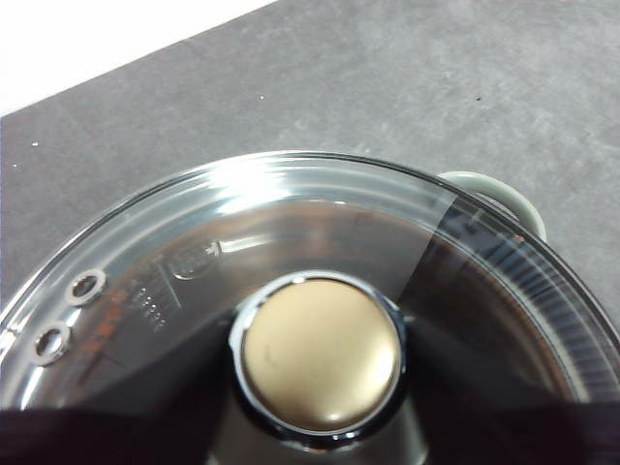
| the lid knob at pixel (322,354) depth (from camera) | 10 centimeters |
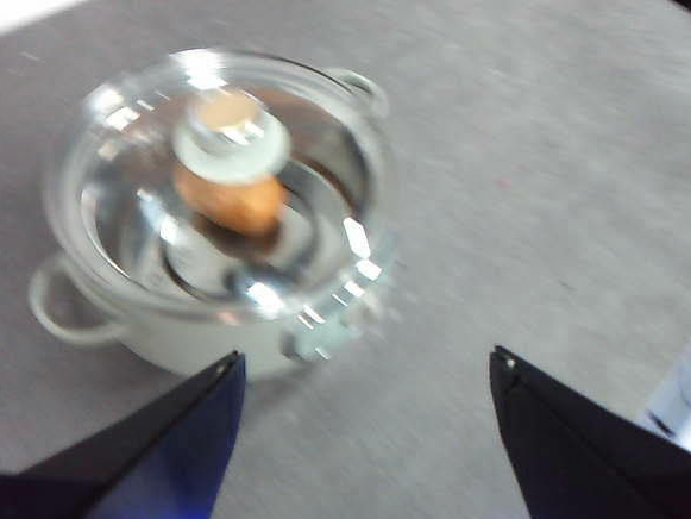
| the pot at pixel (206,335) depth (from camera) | 37 centimeters |
